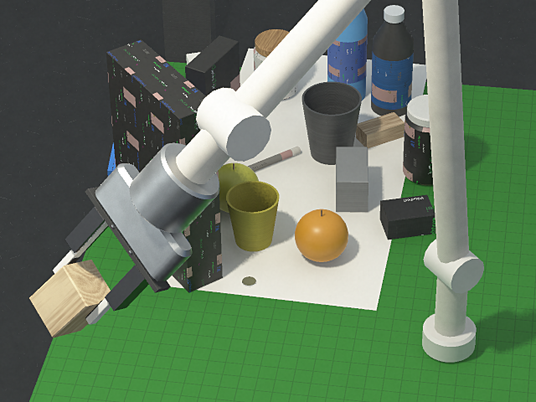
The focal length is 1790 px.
Estimate depth: the block @ [69, 297]. In cm, please. Tell me briefly.
Answer:
The camera is separated from the block @ [69, 297] by 189 cm.
In this picture, how far from the camera is point [217, 271] (cm)? Tell me briefly.
Answer:
The estimated depth of point [217, 271] from the camera is 244 cm.
Along the viewing direction, how far away is the bottle @ [392, 64] (cm)? Tell me briefly.
Answer:
The bottle @ [392, 64] has a depth from the camera of 269 cm.
is the camera less than 100 cm away from the cup @ [253, 213]
Answer:
no
depth check: point [499, 140] vs point [261, 91], which is farther
Tell me briefly.
Answer:
Of point [499, 140] and point [261, 91], the one farther from the camera is point [499, 140].
